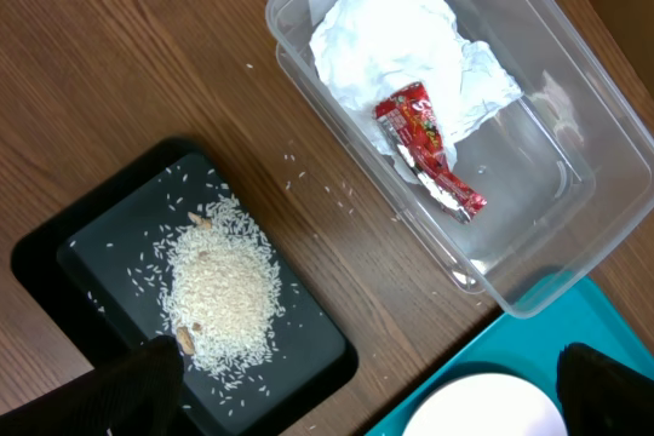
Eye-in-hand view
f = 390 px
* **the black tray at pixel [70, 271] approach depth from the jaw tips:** 23 cm.
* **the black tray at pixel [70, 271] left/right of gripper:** Left.
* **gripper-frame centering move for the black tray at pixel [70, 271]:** 28 cm left, then 13 cm down.
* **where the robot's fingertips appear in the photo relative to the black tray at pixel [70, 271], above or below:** Below.
